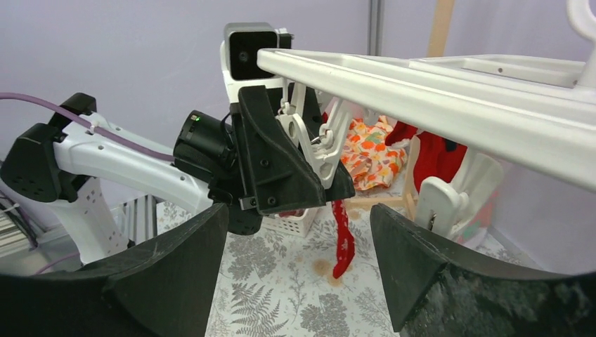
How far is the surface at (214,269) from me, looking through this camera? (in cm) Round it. ~13 cm
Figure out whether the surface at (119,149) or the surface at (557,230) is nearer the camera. the surface at (119,149)
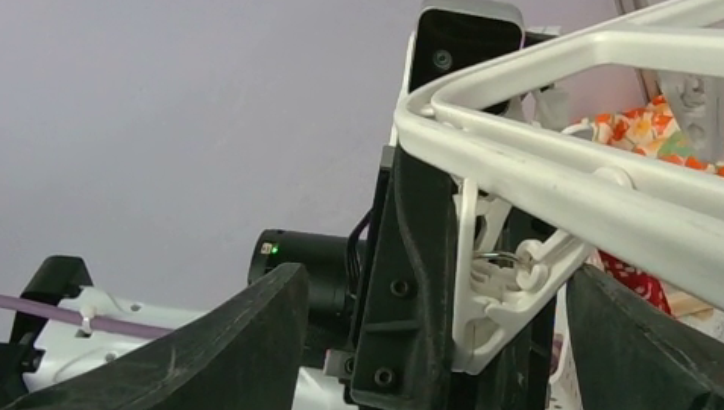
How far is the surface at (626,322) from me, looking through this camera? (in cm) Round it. ~10 cm
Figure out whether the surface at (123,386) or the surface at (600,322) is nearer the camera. the surface at (123,386)
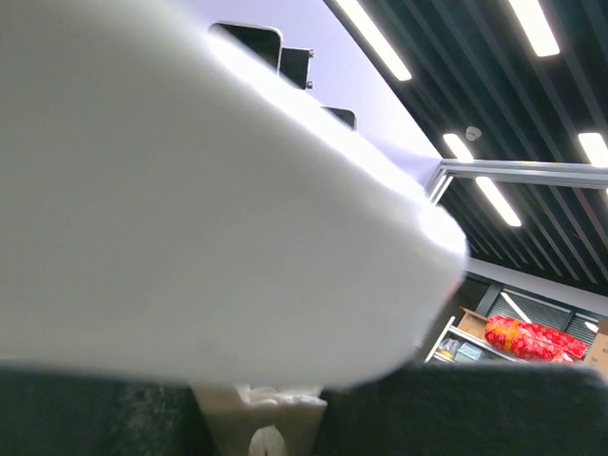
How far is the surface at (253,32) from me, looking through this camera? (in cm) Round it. ~24 cm
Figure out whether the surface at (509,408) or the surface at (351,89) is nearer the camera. the surface at (509,408)
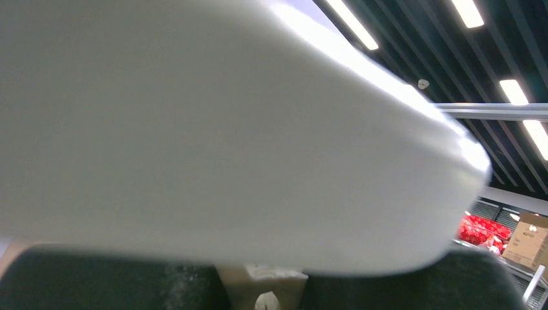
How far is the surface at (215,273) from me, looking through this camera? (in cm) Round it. ~4 cm
